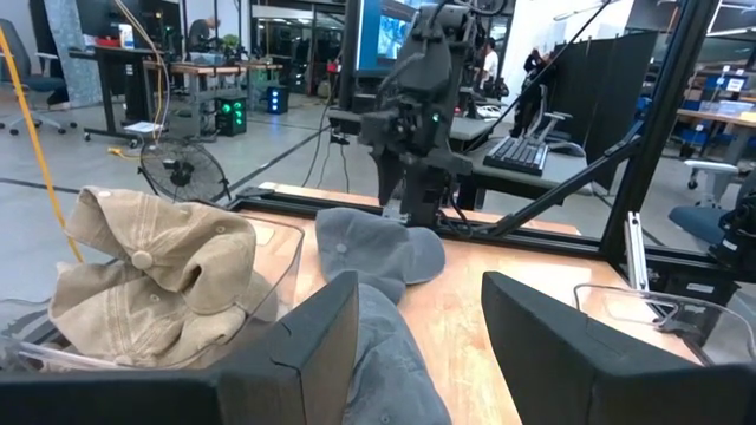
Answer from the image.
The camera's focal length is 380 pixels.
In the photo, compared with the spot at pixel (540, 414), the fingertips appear higher.
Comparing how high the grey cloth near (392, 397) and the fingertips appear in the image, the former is lower.
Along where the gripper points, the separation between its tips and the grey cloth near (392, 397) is 15 cm.
